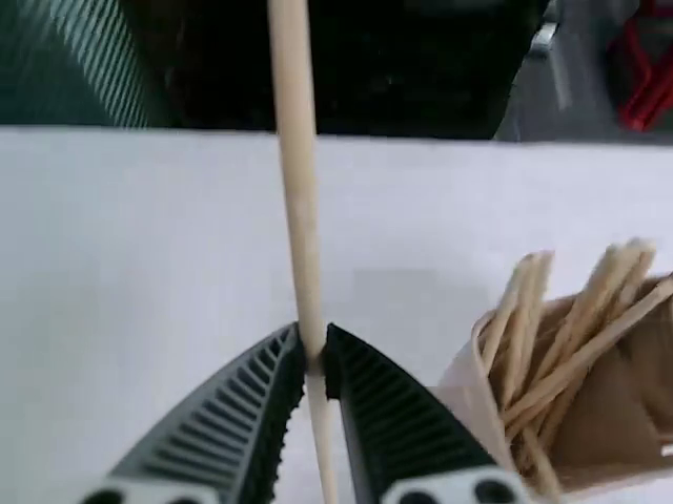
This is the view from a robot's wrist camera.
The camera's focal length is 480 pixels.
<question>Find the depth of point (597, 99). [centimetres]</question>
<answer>137.4 centimetres</answer>
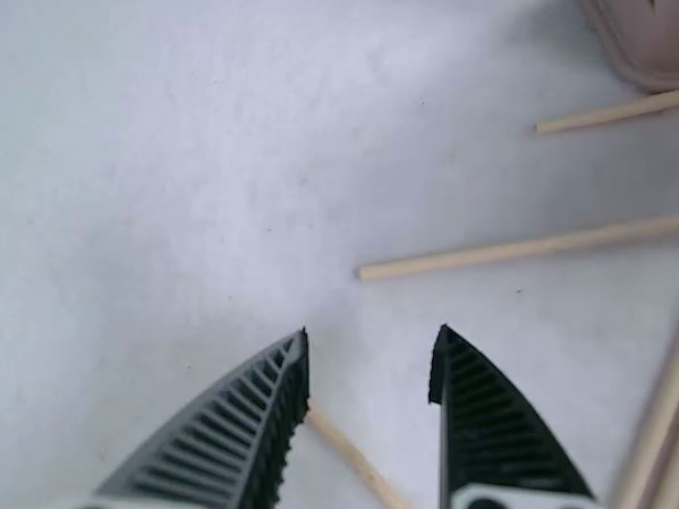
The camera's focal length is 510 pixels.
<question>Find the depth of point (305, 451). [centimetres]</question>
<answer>16.2 centimetres</answer>
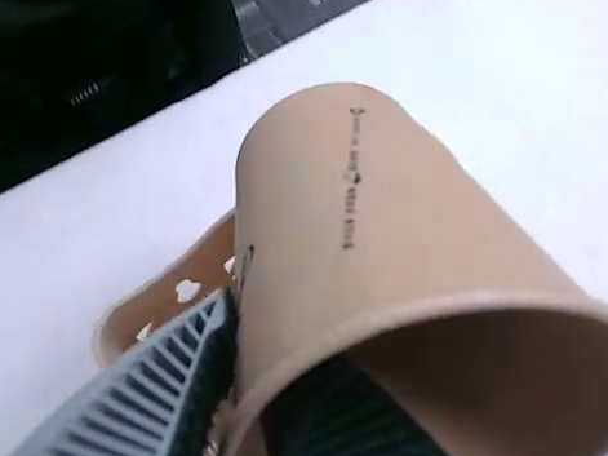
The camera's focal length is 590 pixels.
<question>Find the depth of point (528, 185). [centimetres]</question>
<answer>38.8 centimetres</answer>
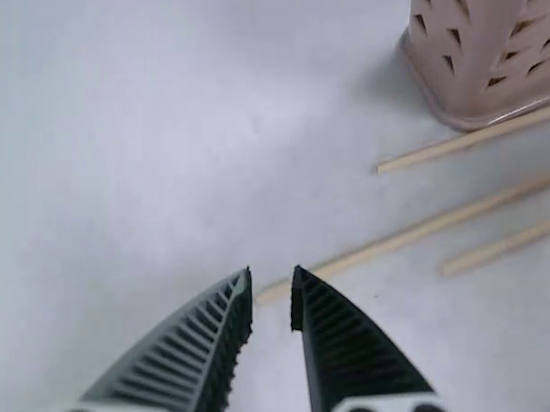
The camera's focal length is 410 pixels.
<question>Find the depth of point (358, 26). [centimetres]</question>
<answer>20.0 centimetres</answer>
